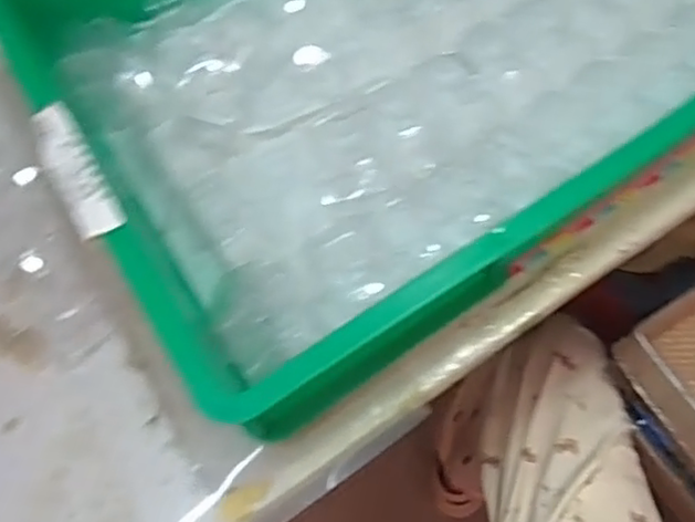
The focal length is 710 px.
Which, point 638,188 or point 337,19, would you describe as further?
point 337,19

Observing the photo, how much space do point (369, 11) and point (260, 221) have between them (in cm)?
19.2

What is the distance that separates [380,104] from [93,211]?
199 mm

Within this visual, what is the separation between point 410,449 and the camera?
1.104 meters

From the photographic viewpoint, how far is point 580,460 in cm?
58.7

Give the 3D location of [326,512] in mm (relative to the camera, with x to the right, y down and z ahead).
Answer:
(-23, 374, 1115)

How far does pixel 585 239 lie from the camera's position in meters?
0.457

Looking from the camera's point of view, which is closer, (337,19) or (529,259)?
(529,259)

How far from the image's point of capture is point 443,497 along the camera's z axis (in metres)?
1.072

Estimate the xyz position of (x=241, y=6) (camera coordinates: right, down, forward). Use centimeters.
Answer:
(-7.8, -19.7, 55.0)

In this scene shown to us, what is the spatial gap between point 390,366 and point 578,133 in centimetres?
20.1

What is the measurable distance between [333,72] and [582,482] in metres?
0.383

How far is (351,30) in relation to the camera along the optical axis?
53.0 centimetres

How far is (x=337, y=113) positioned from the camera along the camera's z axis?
49.6 centimetres

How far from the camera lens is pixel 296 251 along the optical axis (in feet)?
1.486

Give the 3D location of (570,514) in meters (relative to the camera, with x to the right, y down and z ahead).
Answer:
(0.182, 0.203, 0.569)

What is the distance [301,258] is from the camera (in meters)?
0.449

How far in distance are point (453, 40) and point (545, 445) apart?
0.348 metres

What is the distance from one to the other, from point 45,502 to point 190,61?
30.1cm

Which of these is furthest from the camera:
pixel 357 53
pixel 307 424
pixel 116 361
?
pixel 357 53

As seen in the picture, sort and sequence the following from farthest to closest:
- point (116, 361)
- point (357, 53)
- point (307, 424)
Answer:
point (357, 53) > point (116, 361) > point (307, 424)

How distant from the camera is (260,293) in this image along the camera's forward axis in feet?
1.434

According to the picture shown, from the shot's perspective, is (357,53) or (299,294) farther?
(357,53)
